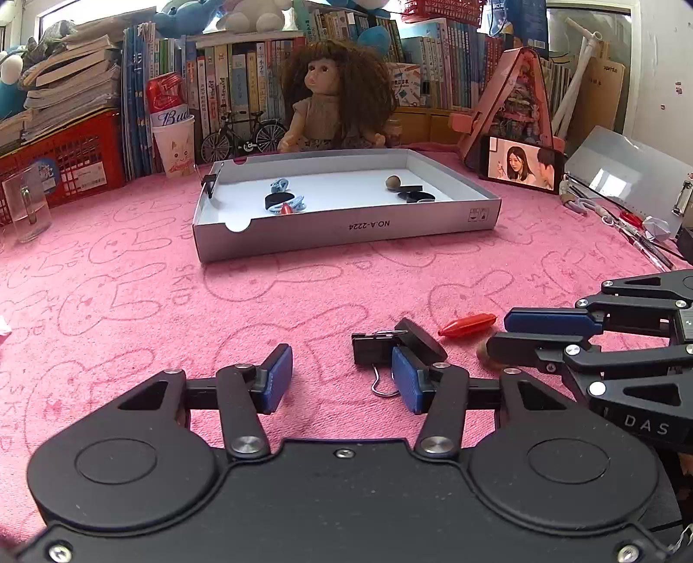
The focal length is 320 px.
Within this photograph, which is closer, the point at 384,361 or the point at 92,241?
the point at 384,361

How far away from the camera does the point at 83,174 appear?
42.8 centimetres

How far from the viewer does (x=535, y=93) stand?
0.42m

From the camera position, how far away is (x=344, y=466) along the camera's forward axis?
5.4 cm

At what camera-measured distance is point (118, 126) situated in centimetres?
43.7

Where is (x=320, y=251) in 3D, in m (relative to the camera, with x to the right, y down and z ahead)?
(-0.020, -0.018, 0.273)

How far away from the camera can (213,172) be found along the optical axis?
39.3 centimetres

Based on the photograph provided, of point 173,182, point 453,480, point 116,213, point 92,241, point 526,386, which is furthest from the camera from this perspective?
point 173,182

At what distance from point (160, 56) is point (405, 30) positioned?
55.7 cm

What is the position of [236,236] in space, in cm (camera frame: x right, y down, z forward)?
(-8.7, -2.9, 24.8)

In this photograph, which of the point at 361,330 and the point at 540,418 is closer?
the point at 540,418

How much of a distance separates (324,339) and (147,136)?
528 millimetres

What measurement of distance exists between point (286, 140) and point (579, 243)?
0.43 metres

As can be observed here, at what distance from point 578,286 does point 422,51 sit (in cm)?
59.0

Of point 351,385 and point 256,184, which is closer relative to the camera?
point 351,385

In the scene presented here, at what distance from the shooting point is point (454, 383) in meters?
0.09

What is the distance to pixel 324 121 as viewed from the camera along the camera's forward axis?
1.671 feet

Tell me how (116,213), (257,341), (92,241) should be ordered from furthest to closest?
(116,213), (92,241), (257,341)

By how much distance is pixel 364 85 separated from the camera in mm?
457

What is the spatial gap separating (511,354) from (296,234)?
18.6 centimetres

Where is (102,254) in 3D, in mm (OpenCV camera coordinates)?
(-253, -19, 268)

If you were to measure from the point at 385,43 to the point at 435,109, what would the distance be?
185mm

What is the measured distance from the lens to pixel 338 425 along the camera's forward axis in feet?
0.47
